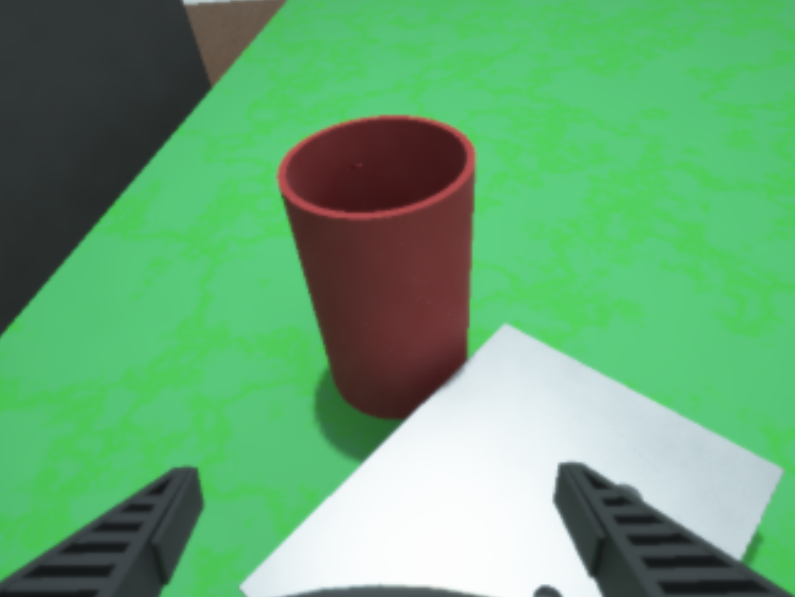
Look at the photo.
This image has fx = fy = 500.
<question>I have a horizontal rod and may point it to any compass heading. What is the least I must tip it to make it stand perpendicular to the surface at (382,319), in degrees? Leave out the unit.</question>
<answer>0</answer>
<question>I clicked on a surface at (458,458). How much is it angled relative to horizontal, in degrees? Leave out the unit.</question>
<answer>0</answer>
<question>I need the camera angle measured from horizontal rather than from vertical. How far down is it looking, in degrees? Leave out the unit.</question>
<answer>43</answer>
